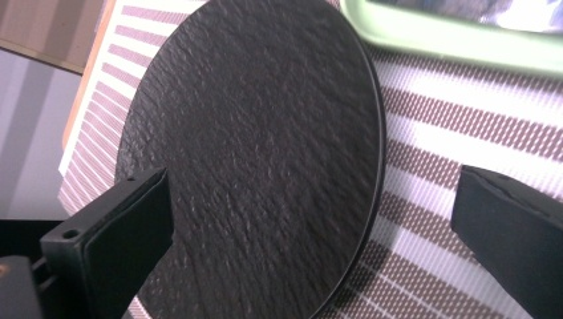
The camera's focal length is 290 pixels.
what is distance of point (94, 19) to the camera approximately 45.6 inches
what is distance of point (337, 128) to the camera approximately 5.2 inches
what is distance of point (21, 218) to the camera approximately 45.9 inches
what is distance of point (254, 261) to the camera approximately 5.9 inches
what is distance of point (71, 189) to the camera approximately 13.2 inches
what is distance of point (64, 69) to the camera approximately 44.5 inches
